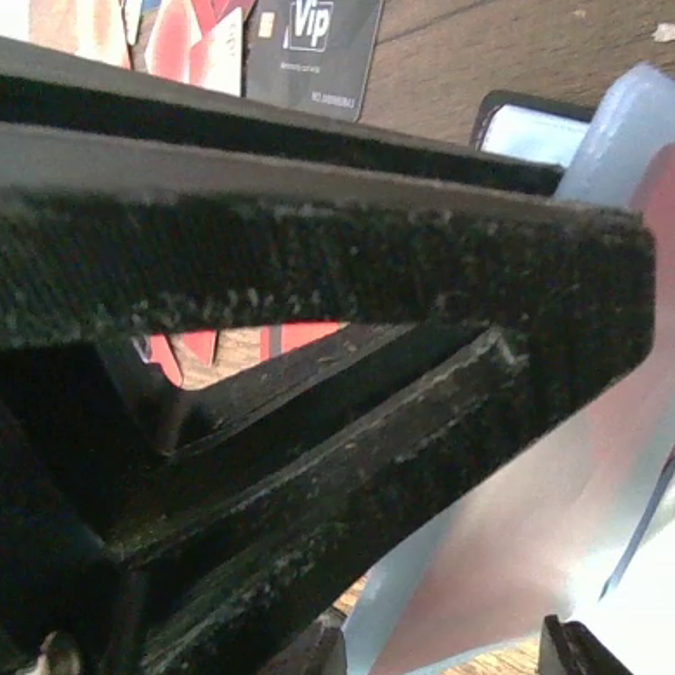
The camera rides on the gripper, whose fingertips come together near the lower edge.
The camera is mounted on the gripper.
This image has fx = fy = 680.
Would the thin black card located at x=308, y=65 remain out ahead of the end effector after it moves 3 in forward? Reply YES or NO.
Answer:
YES.
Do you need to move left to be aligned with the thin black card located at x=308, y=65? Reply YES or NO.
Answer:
YES.
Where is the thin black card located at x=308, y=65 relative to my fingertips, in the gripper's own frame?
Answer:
1.8 in left, 3.3 in up, 7.4 in forward.
